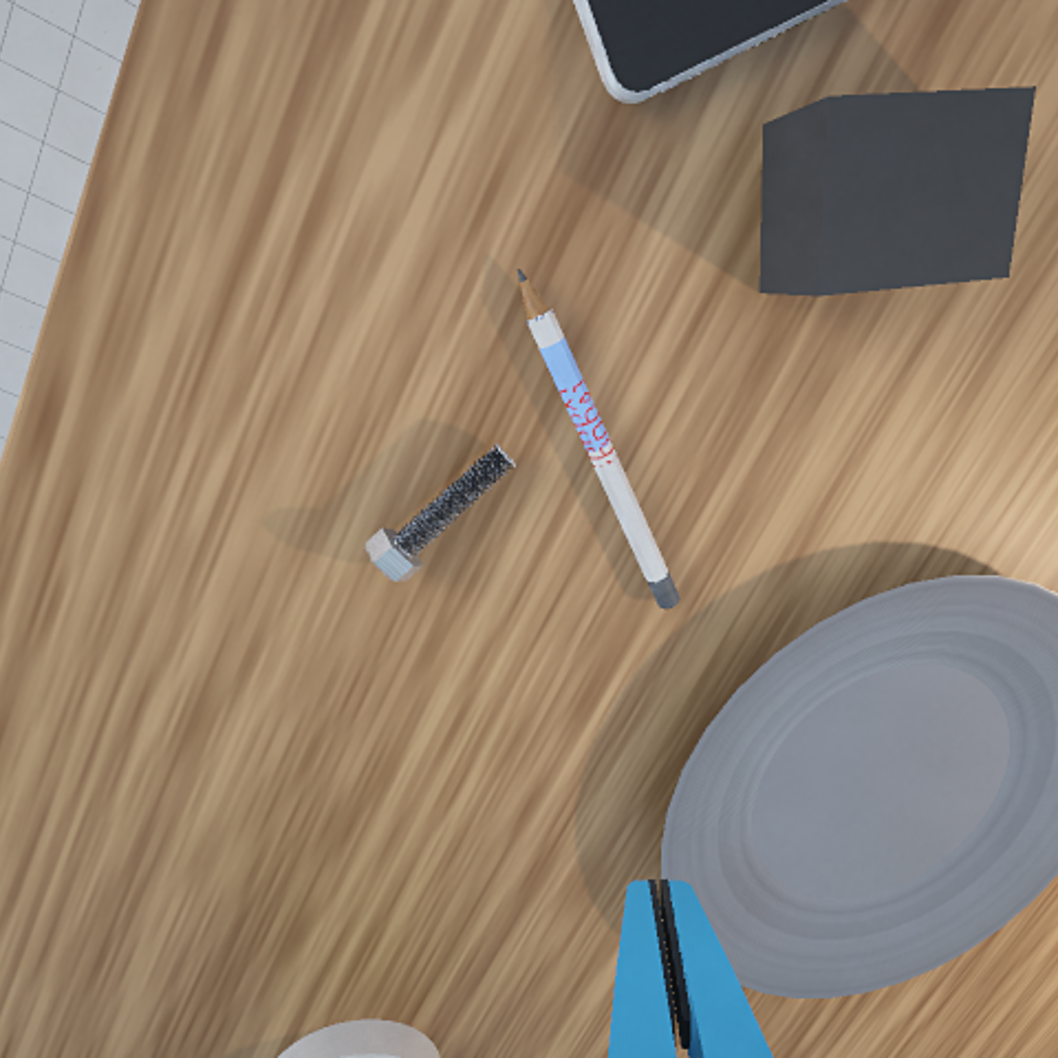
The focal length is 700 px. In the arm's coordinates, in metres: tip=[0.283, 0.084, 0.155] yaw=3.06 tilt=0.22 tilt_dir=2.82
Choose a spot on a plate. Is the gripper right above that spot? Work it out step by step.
Plate: at (898, 783)
Going straight down, the gripper lands at: (492, 482)
Offset right in the picture ≈ 0.204 m
Offset up in the picture ≈ -0.180 m
Picture right, in the arm's axes = (cos(yaw), sin(yaw)) = (cos(3.06), sin(3.06)) = (-0.997, 0.082)
Picture up, in the arm's axes = (-sin(yaw), cos(yaw)) = (-0.082, -0.997)
Move = offset right × picture right + offset up × picture up = 0.204 × (-0.997, 0.082) + (-0.180) × (-0.082, -0.997) = (-0.189, 0.196) m
New position = tip + move = (0.283, 0.084) + (-0.189, 0.196) = (0.094, 0.280) m
Distance to move = √((-0.189)² + 0.196²) = 0.272 m
Lined up (within 0.02 m)? 0.272 ≥ 0.02, so no
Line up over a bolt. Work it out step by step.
Bolt: at (433, 519)
Going straight down, the gripper lands at: (492, 482)
Offset right in the picture ≈ -0.024 m
Offset up in the picture ≈ -0.008 m
Picture right, in the arm's axes = (cos(yaw), sin(yaw)) = (cos(3.06), sin(3.06)) = (-0.997, 0.082)
Picture up, in the arm's axes = (-sin(yaw), cos(yaw)) = (-0.082, -0.997)
Move = offset right × picture right + offset up × picture up = -0.024 × (-0.997, 0.082) + (-0.008) × (-0.082, -0.997) = (0.025, 0.006) m
New position = tip + move = (0.283, 0.084) + (0.025, 0.006) = (0.308, 0.090) m
Distance to move = √(0.025² + 0.006²) = 0.026 m
Lined up before the move (within 0.02 m)? 0.026 ≥ 0.02, so no
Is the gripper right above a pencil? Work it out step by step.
Pencil: at (598, 444)
Going straight down, the gripper lands at: (492, 482)
Offset right in the picture ≈ 0.040 m
Offset up in the picture ≈ 0.015 m
Picture right, in the arm's axes = (cos(yaw), sin(yaw)) = (cos(3.06), sin(3.06)) = (-0.997, 0.082)
Picture up, in the arm's axes = (-sin(yaw), cos(yaw)) = (-0.082, -0.997)
Move = offset right × picture right + offset up × picture up = 0.040 × (-0.997, 0.082) + 0.015 × (-0.082, -0.997) = (-0.041, -0.012) m
New position = tip + move = (0.283, 0.084) + (-0.041, -0.012) = (0.242, 0.072) m
Distance to move = √((-0.041)² + (-0.012)²) = 0.043 m
Lined up (within 0.02 m)? 0.043 ≥ 0.02, so no
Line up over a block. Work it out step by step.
Block: at (893, 190)
Going straight down, the gripper lands at: (492, 482)
Offset right in the picture ≈ 0.128 m
Offset up in the picture ≈ 0.099 m
Picture right, in the arm's axes = (cos(yaw), sin(yaw)) = (cos(3.06), sin(3.06)) = (-0.997, 0.082)
Picture up, in the arm's axes = (-sin(yaw), cos(yaw)) = (-0.082, -0.997)
Move = offset right × picture right + offset up × picture up = 0.128 × (-0.997, 0.082) + 0.099 × (-0.082, -0.997) = (-0.136, -0.088) m
New position = tip + move = (0.283, 0.084) + (-0.136, -0.088) = (0.147, -0.004) m
Distance to move = √((-0.136)² + (-0.088)²) = 0.162 m
Lined up before the move (within 0.02 m)? 0.162 ≥ 0.02, so no
